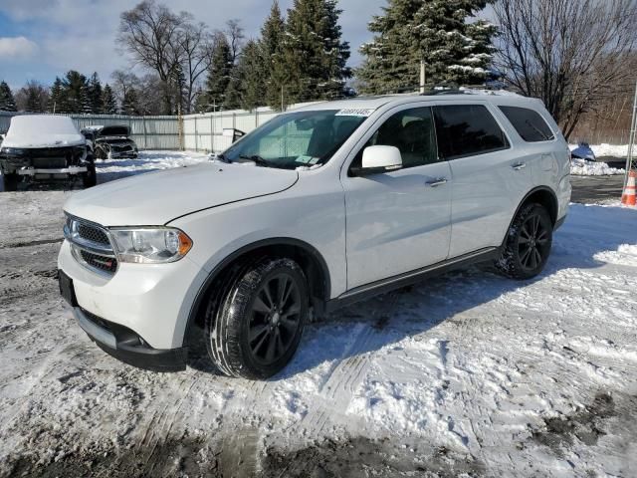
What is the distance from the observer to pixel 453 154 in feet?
13.6

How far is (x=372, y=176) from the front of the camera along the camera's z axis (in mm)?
3496

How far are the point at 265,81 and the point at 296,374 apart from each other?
37.8 m

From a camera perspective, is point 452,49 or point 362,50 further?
point 362,50

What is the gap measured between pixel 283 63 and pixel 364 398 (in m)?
31.0

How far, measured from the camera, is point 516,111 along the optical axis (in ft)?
16.3

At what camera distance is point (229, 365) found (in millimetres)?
2910

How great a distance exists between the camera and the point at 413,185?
12.2ft

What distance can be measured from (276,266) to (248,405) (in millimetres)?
813

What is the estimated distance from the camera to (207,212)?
108 inches

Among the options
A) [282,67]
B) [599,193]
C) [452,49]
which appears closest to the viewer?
[599,193]

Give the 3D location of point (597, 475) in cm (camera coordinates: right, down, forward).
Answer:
(129, 109, 231)

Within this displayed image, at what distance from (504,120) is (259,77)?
37559 millimetres

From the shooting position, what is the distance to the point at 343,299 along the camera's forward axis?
3449mm

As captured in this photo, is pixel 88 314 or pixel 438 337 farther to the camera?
pixel 438 337

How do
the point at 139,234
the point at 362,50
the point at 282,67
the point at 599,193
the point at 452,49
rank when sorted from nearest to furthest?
the point at 139,234 → the point at 599,193 → the point at 452,49 → the point at 362,50 → the point at 282,67

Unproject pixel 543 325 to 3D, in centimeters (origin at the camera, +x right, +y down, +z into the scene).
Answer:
(180, 69, 400)

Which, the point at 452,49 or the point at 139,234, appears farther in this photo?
the point at 452,49

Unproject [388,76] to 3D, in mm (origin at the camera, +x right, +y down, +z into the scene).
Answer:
(3507, -8133, 25047)

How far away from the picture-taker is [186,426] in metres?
2.70

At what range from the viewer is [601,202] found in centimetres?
1084

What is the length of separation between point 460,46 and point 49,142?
17.1 m

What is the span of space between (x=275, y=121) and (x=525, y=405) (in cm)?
299
